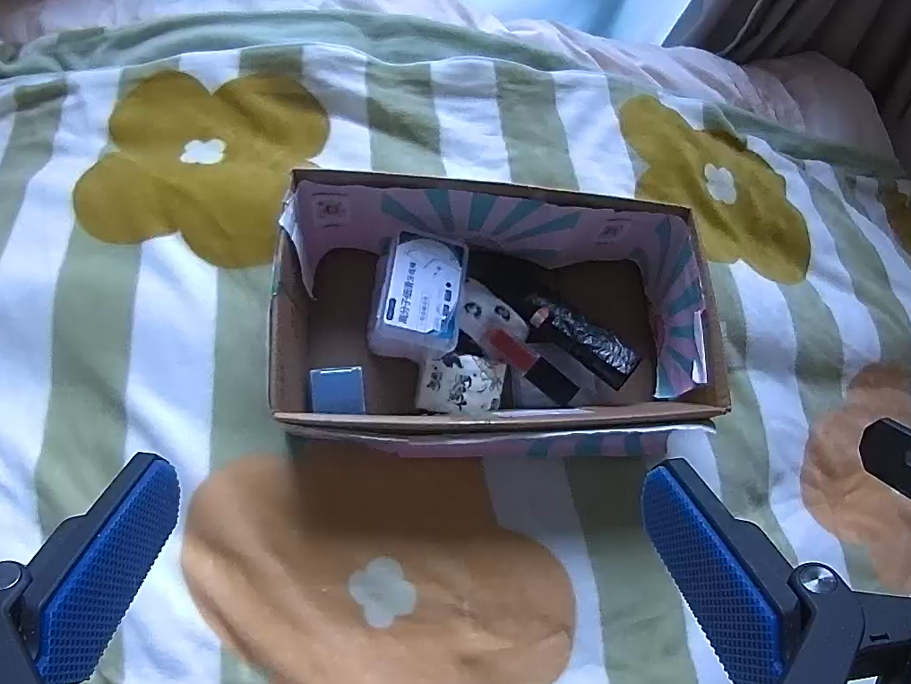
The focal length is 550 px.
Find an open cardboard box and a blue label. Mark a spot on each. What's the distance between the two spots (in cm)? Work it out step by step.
Open cardboard box: at (322, 423), depth ≈ 32.2 cm
Blue label: at (416, 307), depth ≈ 38.5 cm
Difference across the image ≈ 9.0 cm
Depth difference = 38.5 − 32.2 = 6.3 cm
Straight-line distance = √(difference across the image² + depth difference²) = √(9.0² + 6.3²) = 11.0 cm
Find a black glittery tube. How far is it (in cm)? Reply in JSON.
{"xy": [582, 337], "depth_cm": 41.0}
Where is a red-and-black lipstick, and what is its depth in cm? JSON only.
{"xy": [524, 358], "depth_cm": 40.4}
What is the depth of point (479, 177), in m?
0.548
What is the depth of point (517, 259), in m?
0.467
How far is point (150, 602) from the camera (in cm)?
30.5
